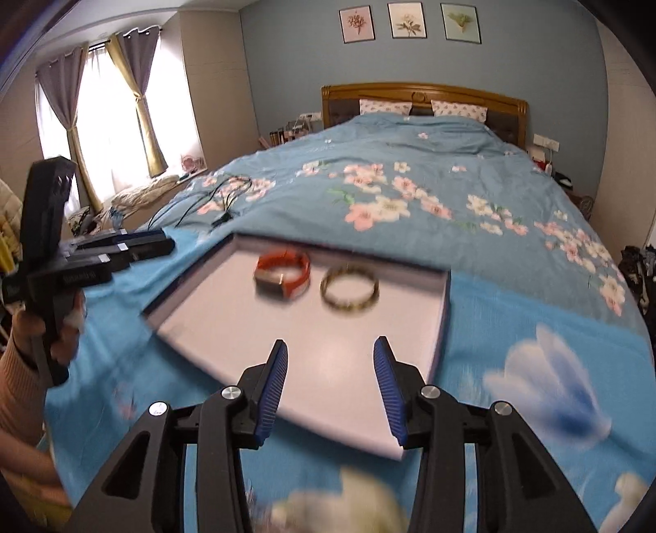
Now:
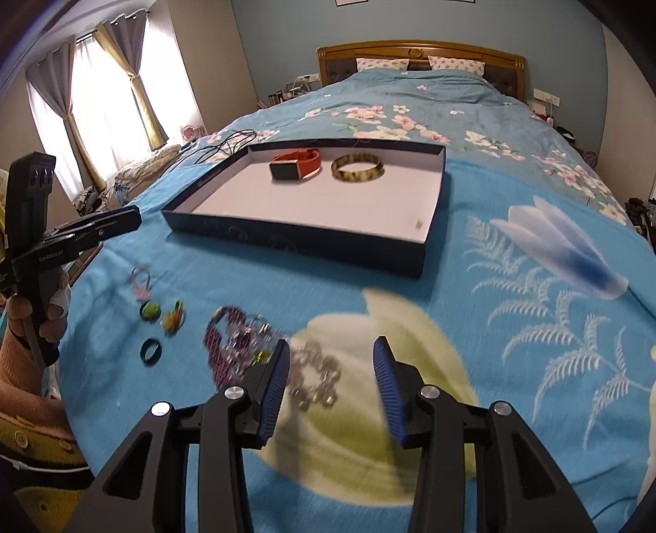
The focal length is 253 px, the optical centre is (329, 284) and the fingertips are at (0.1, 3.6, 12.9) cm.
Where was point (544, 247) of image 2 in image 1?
[534, 403]
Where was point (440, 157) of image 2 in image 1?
[443, 281]
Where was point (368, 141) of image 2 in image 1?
[364, 254]
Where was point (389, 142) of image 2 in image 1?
[388, 256]
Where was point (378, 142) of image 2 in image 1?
[375, 255]
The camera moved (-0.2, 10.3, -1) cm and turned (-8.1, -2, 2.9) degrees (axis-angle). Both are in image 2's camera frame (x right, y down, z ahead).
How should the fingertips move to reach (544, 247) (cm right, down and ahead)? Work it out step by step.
In image 1: (534, 403)
Lens distortion: too large to triangulate
Estimated depth ~ 15.7 cm
Right of the camera ~ 18.5 cm
Down from the camera ~ -3.2 cm
From the fingertips = (right, down, depth) - fingertips = (18.5, -3.2, 15.7) - (0.1, 3.6, 12.9) = (18.4, -6.8, 2.8) cm
Would closing now pinch that exact spot? no
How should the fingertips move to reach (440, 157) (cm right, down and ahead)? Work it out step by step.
In image 1: (443, 281)
Lens distortion: too large to triangulate
Estimated depth ~ 24.6 cm
Right of the camera ~ 12.8 cm
Down from the camera ~ -14.7 cm
From the fingertips = (right, down, depth) - fingertips = (12.8, -14.7, 24.6) - (0.1, 3.6, 12.9) = (12.7, -18.3, 11.7) cm
Would closing now pinch that exact spot? no
